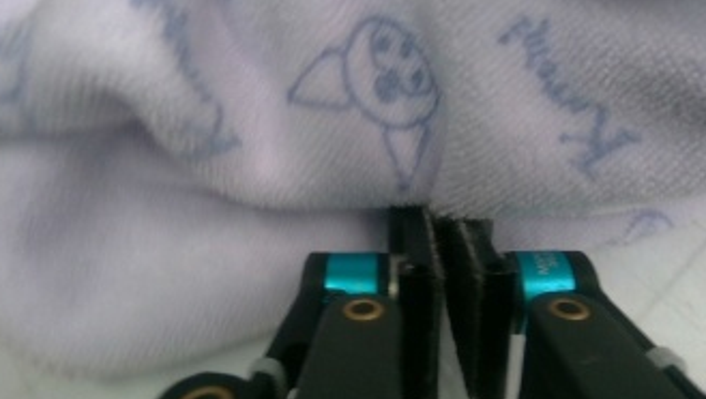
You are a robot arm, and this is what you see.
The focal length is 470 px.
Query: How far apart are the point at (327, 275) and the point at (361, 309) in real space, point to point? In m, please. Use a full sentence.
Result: Going straight from the point at (327, 275) to the point at (361, 309) covers 0.013 meters.
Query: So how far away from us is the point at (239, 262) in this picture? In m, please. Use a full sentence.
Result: The point at (239, 262) has a depth from the camera of 0.095 meters.
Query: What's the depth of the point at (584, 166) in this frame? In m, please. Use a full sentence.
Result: The range from the camera to the point at (584, 166) is 0.088 meters.
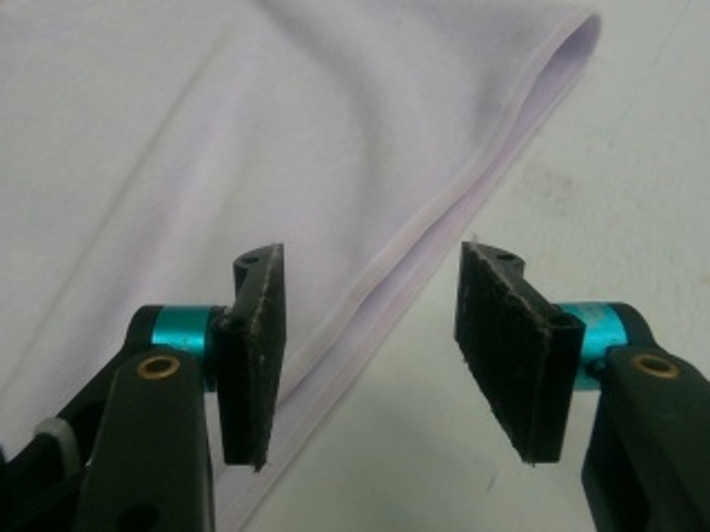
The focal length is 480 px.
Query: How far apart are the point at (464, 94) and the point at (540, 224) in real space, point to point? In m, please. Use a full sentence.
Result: Going straight from the point at (464, 94) to the point at (540, 224) covers 0.083 meters.
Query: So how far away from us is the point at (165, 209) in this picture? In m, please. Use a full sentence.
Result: The point at (165, 209) has a depth from the camera of 0.196 meters.
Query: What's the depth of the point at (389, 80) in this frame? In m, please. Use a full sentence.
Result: The range from the camera to the point at (389, 80) is 0.238 meters.
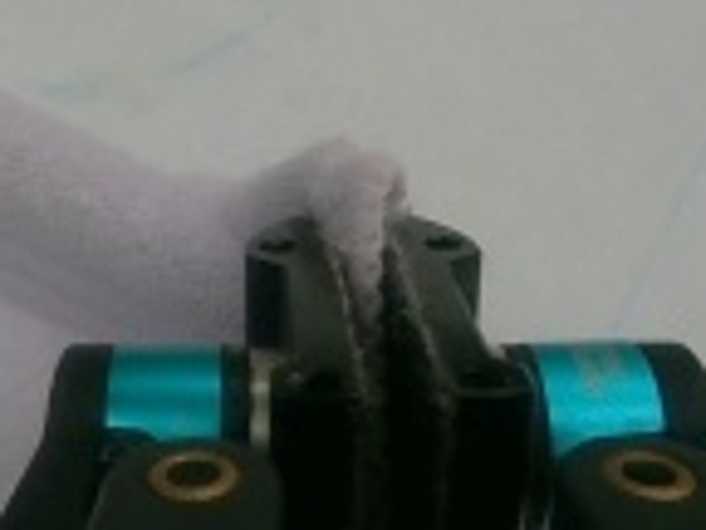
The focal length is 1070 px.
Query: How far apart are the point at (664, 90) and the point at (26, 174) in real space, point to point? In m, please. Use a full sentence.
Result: Going straight from the point at (664, 90) to the point at (26, 174) covers 0.098 meters.
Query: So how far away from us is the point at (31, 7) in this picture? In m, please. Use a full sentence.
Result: The point at (31, 7) has a depth from the camera of 0.174 meters.
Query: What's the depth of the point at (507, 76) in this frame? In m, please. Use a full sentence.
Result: The range from the camera to the point at (507, 76) is 0.171 meters.
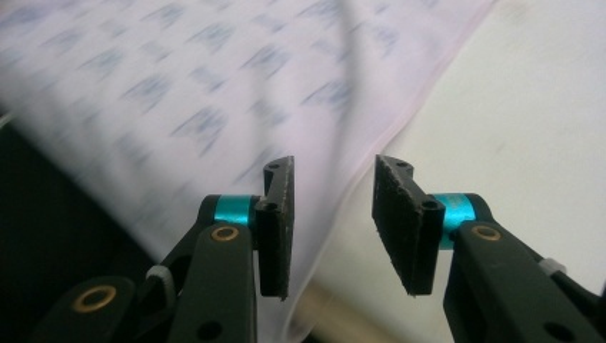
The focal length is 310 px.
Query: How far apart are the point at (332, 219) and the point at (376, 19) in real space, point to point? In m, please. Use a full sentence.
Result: Going straight from the point at (332, 219) to the point at (376, 19) covers 0.147 meters.
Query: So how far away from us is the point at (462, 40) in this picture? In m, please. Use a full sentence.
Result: The point at (462, 40) has a depth from the camera of 0.191 meters.
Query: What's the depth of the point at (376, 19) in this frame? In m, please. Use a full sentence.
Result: The range from the camera to the point at (376, 19) is 0.210 meters.
